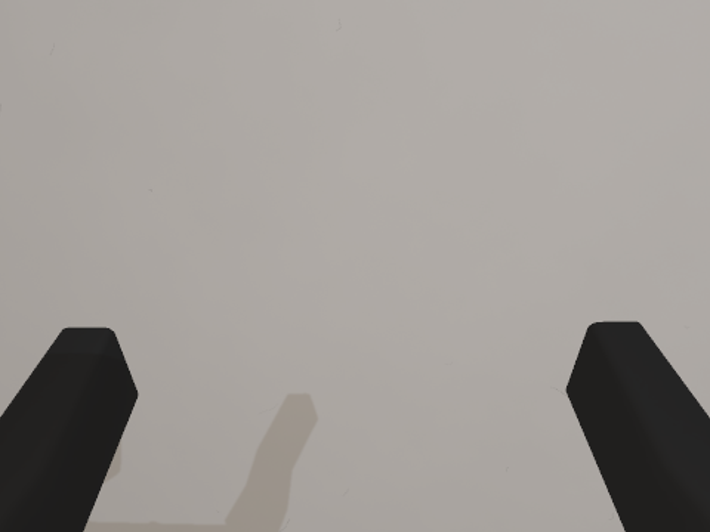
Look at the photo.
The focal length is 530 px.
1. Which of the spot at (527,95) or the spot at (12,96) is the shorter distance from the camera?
spot at (527,95)
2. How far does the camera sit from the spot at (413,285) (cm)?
23.7
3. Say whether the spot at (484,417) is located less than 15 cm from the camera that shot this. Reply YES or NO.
NO.
